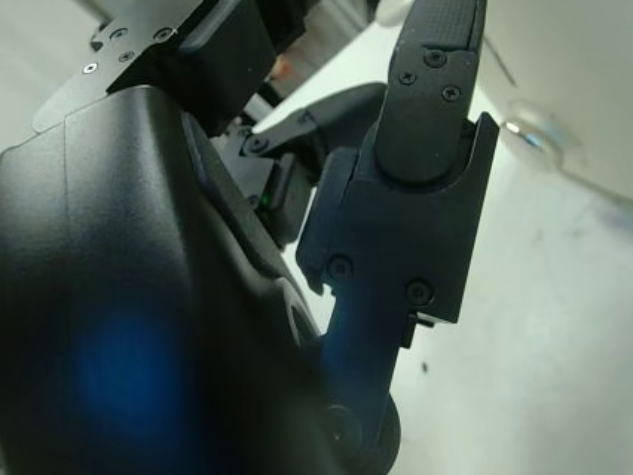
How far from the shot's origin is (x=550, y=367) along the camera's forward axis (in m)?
0.160

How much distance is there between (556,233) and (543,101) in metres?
0.064

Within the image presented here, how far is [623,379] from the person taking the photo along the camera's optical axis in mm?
140

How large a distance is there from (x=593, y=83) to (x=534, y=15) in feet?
0.091

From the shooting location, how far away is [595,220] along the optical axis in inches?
7.04

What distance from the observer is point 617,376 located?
14.1 centimetres

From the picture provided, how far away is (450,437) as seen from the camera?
0.174 m

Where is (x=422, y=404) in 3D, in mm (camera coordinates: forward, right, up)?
(192, 45, -71)

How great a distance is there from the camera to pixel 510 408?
16.2 centimetres

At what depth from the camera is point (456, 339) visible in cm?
19.8

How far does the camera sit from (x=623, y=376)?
0.140 m

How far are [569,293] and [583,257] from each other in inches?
0.64

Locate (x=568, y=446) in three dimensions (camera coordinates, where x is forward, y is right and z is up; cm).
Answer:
(14.1, 7.8, -6.5)

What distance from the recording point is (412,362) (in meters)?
0.210

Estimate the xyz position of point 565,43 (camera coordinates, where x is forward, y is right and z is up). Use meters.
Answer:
(0.122, 0.072, 0.056)
